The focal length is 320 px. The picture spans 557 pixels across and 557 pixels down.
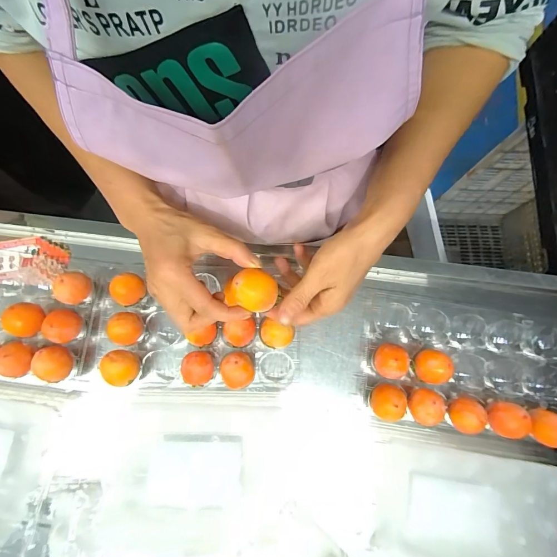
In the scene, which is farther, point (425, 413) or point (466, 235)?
point (466, 235)

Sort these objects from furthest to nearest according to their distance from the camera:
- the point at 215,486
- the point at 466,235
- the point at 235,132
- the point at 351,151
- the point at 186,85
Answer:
the point at 466,235
the point at 215,486
the point at 351,151
the point at 186,85
the point at 235,132

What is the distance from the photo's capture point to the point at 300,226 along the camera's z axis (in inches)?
13.81

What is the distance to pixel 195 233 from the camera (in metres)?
0.28

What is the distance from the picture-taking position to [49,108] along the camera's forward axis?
0.993ft

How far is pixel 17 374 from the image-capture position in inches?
13.68

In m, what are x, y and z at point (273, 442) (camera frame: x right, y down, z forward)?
(-0.006, 0.189, 0.363)

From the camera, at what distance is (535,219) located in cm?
115.4

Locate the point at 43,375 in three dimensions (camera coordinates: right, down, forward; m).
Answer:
(-0.257, 0.106, 0.341)

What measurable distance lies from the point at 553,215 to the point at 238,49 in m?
0.75

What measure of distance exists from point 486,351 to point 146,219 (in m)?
0.43

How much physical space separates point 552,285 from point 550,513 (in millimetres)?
260

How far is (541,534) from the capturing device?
34.5 cm

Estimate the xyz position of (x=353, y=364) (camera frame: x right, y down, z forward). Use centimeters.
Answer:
(9.3, 10.8, 39.8)

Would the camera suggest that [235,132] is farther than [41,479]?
No

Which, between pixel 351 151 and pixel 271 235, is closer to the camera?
pixel 351 151

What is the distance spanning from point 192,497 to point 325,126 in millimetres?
381

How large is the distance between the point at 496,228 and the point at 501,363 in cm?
113.2

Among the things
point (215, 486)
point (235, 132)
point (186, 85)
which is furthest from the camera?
point (215, 486)

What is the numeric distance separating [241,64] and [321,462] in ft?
1.28

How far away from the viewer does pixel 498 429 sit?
0.35 meters

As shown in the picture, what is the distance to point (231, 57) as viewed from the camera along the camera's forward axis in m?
0.19

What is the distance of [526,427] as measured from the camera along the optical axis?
33.8 cm
